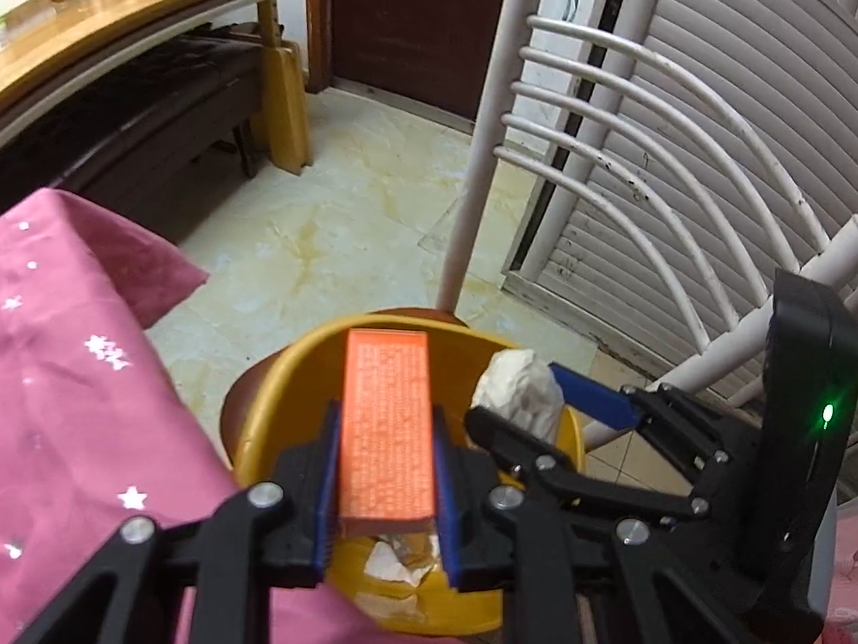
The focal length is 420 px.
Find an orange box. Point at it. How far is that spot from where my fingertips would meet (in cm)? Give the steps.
Where the fingertips would meet: pixel (382, 429), depth ≈ 13.1 cm
Orange box: pixel (386, 444), depth ≈ 10.2 cm
Ahead = object depth - fingertip depth = 10.2 - 13.1 = -2.9 cm
Right of the fingertips ≈ 0.1 cm
Down from the fingertips ≈ -0.4 cm
Straight-line distance = √(ahead² + right² + down²) = √((-2.9)² + 0.1² + (-0.4)²) = 2.9 cm
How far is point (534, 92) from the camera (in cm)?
32.6
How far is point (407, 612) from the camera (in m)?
0.35
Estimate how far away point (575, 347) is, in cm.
105.8
